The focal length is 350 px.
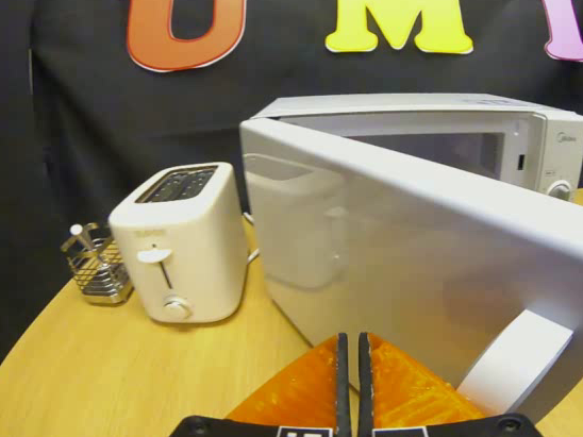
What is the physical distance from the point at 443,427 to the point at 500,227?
0.07m

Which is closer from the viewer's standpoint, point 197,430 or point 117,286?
point 197,430

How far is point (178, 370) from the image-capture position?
307 millimetres

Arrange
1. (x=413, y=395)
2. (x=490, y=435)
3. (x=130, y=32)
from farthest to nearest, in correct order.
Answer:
(x=130, y=32)
(x=413, y=395)
(x=490, y=435)

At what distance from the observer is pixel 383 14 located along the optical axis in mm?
585

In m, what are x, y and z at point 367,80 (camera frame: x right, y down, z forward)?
(0.151, -0.331, 0.649)

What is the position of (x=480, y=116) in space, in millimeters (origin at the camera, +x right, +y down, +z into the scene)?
(195, -122, 302)

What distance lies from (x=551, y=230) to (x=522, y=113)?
306mm

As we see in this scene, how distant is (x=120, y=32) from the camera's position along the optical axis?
565 mm

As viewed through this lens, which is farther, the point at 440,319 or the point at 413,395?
the point at 440,319

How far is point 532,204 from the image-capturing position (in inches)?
3.76

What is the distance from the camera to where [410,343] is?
160 mm

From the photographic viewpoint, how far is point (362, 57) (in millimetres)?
628

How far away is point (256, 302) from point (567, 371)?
355 mm

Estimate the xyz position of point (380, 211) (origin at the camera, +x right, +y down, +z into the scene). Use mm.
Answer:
(40, -4, 151)

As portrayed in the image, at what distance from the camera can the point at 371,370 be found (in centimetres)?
10.9

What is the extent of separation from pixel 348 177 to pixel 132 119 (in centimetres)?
64.0

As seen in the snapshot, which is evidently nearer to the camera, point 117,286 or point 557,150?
point 557,150

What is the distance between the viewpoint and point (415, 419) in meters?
0.08

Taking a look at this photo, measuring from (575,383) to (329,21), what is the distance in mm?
744

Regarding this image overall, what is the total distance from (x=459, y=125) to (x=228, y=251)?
0.29 meters

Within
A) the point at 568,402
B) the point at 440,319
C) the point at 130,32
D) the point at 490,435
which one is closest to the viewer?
the point at 490,435

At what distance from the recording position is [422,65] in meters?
0.63
